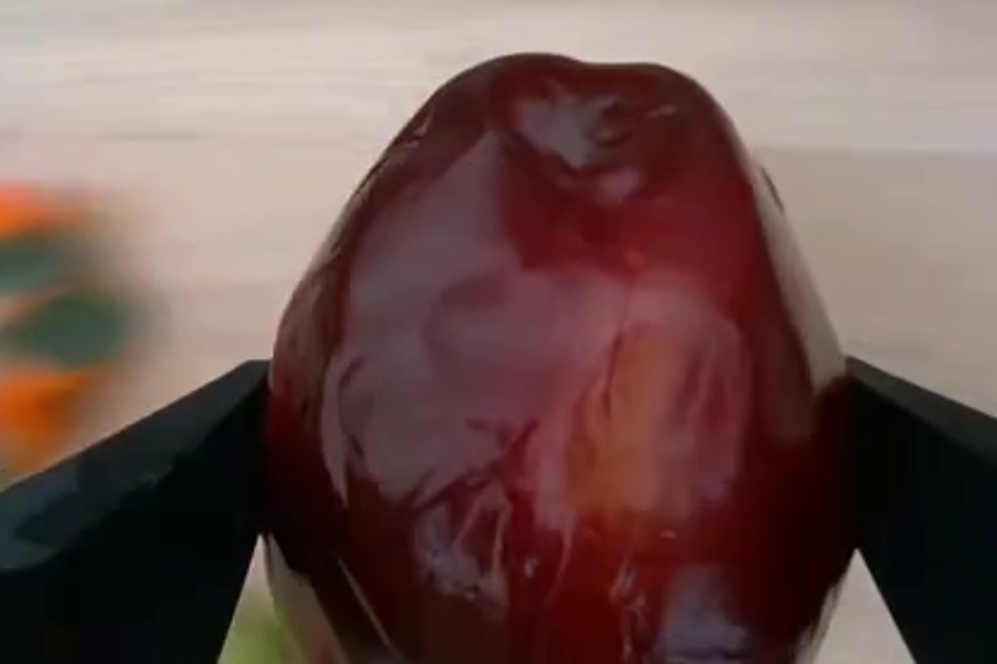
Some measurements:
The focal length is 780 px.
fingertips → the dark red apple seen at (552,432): 0.037 metres
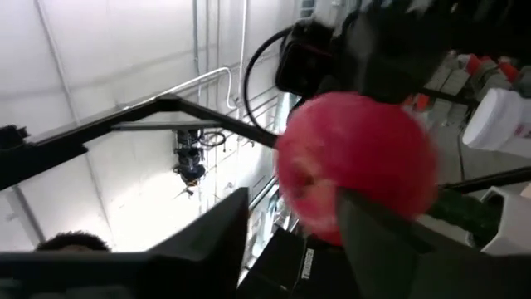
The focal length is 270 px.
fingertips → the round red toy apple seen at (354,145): 0.033 metres
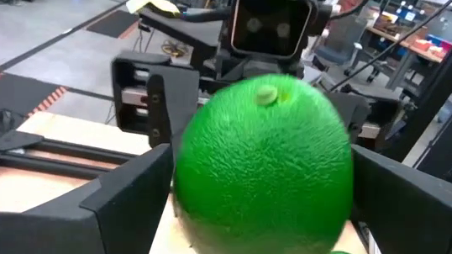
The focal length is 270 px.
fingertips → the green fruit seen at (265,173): 0.029 metres
